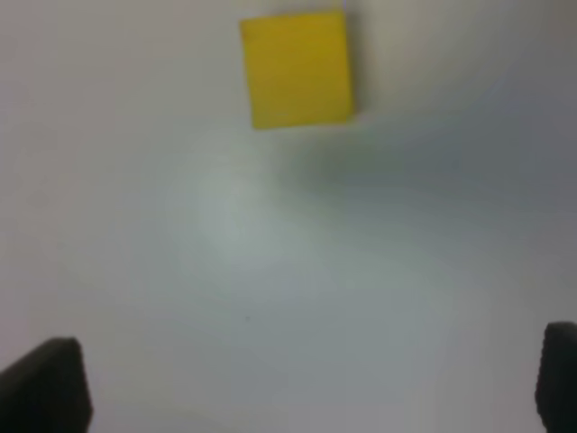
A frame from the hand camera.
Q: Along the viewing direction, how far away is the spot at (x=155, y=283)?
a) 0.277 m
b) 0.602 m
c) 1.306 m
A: a
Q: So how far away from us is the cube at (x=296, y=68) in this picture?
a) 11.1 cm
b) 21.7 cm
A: b
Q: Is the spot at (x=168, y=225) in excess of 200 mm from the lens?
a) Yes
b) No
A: a
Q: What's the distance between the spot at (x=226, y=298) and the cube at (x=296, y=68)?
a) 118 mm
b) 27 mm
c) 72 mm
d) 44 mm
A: a
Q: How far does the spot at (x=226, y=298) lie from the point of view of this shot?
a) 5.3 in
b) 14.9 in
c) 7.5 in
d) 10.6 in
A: d
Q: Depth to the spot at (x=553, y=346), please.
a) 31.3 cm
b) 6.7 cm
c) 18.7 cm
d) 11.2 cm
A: d
